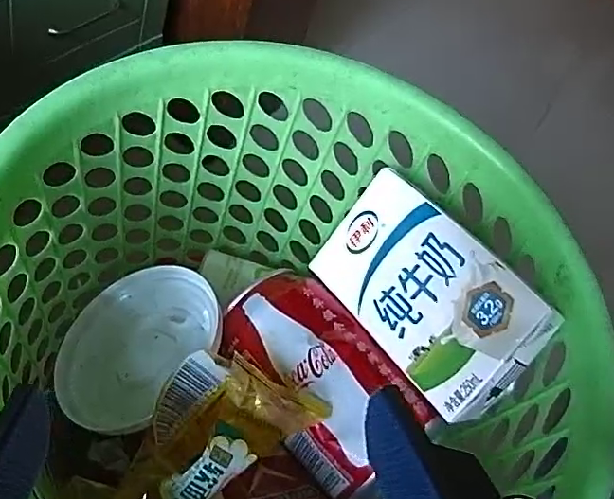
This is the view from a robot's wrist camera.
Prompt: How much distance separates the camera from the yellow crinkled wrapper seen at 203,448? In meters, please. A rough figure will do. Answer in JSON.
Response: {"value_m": 0.19}

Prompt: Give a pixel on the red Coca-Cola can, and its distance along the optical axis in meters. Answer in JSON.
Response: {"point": [297, 363], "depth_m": 0.25}

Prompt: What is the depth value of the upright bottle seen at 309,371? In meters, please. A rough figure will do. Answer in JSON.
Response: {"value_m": null}

